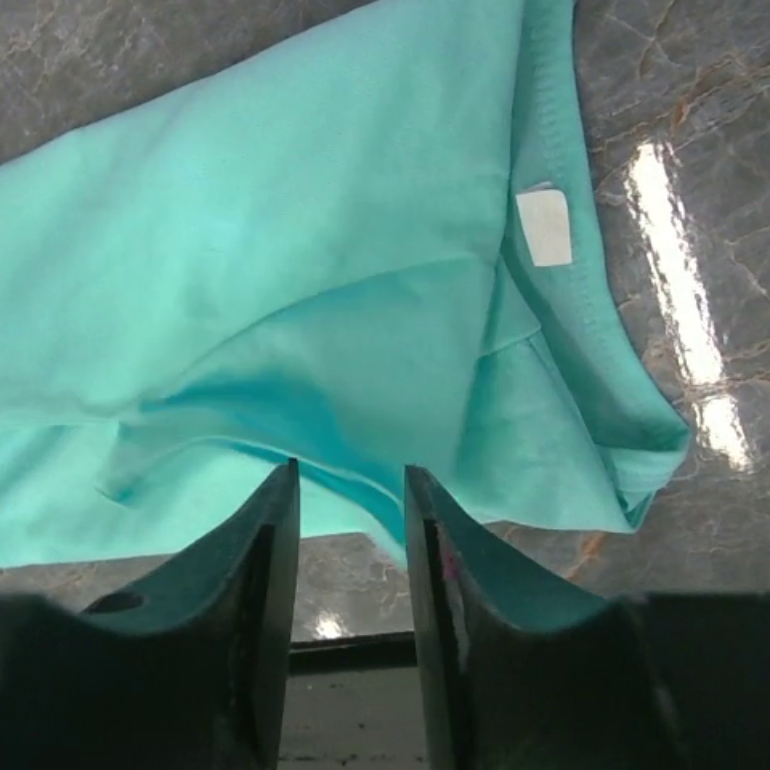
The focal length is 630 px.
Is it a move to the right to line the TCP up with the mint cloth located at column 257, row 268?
Nope
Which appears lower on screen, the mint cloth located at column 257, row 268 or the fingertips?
The fingertips
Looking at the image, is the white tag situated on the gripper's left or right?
Right
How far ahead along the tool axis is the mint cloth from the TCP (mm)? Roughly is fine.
112 millimetres
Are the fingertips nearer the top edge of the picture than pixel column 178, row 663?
Yep
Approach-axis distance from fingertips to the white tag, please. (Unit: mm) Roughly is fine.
100 millimetres
